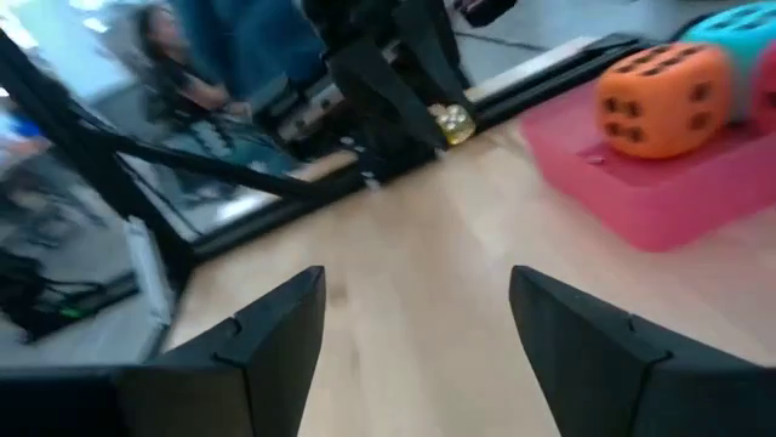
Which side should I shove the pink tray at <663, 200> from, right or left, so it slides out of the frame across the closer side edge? left
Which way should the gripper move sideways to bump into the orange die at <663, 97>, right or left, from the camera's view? right
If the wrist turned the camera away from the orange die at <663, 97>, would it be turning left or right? left
